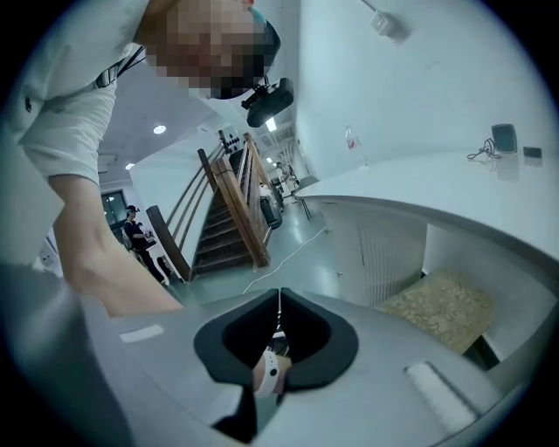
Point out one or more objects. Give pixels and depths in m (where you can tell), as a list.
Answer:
- wooden staircase [231,209]: 1.351 m
- cushion [441,306]

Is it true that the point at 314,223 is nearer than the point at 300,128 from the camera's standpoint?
Yes

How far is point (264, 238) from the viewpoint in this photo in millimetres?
2119

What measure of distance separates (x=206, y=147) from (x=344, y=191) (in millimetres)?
4983

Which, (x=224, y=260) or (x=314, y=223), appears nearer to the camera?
(x=224, y=260)

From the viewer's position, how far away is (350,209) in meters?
0.335

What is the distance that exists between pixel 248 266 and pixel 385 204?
1.727 metres

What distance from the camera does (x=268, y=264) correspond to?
1.534 m

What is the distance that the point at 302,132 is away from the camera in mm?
2657

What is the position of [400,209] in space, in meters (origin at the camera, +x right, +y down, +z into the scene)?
(0.125, -0.012, 0.108)

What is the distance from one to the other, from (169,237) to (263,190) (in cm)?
200.6

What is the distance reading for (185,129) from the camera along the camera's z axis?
185.07 inches

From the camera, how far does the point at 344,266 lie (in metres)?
0.470

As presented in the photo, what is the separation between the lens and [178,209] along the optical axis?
212.1 cm

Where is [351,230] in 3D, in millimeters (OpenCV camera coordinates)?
(216, 26, 363)

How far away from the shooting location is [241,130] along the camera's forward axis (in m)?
2.745

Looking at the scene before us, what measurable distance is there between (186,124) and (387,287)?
7.576 meters

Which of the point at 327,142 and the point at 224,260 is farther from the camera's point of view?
the point at 224,260
